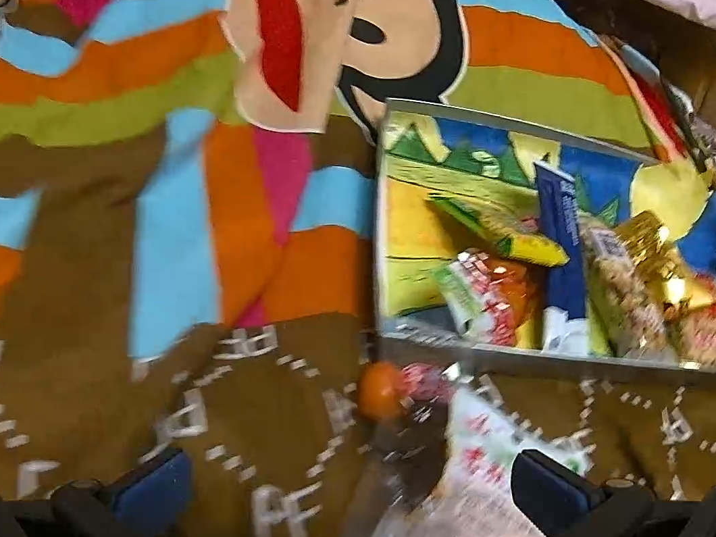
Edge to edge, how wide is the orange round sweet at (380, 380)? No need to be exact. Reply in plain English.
Measured across, the orange round sweet at (380, 380) comes to 23 mm.
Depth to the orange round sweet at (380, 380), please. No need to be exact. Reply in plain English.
The camera is separated from the orange round sweet at (380, 380) by 259 mm.
